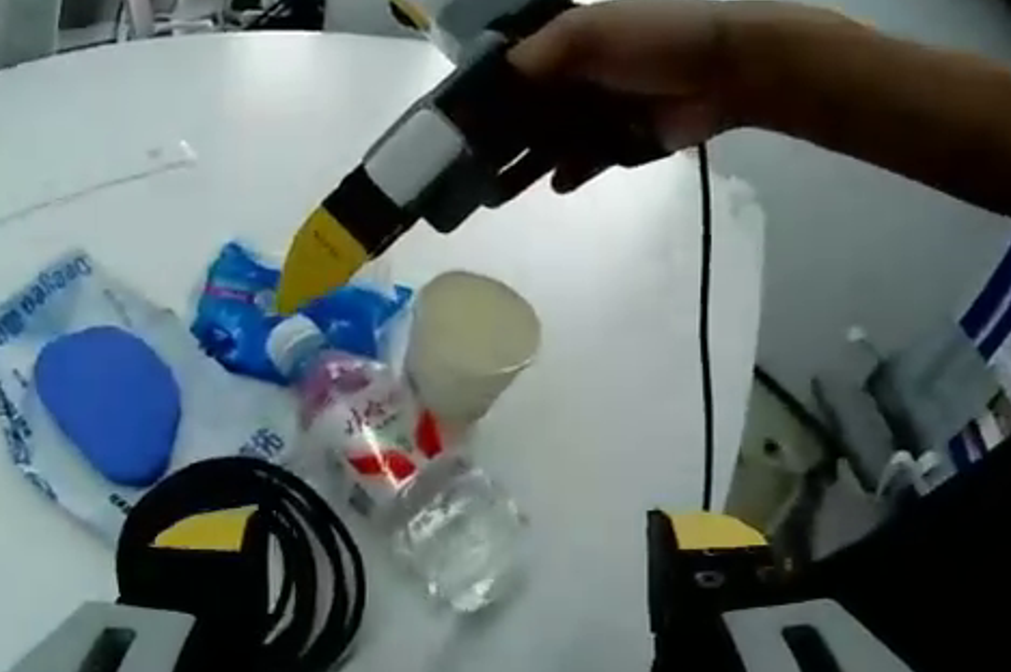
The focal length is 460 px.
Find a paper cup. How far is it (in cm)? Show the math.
Pixel: (473, 332)
Endpoints: (414, 300), (508, 382)
Apparent size = √((508 − 414)² + (382 − 300)²) = 125 px
Real size ≈ 6.2 cm
Depth = focal length × real size ÷ apparent size = 460 × 6.2 ÷ 125 = 22.8 cm
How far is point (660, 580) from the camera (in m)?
0.074
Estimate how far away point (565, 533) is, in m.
0.239
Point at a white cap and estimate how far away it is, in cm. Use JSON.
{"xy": [296, 339], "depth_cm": 23.9}
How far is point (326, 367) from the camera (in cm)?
22.8
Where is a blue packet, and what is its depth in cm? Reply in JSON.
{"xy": [233, 322], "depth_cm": 25.0}
